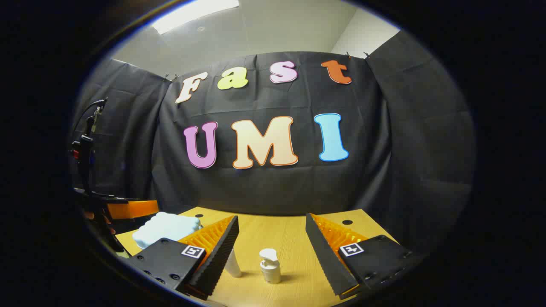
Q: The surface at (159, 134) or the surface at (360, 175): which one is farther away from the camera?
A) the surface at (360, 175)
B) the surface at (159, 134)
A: B
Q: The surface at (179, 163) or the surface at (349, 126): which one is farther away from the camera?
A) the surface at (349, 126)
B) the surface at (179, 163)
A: B
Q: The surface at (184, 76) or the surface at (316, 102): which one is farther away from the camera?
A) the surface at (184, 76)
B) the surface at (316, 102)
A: A
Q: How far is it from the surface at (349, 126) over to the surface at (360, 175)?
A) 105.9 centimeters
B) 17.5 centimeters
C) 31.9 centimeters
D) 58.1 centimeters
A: C
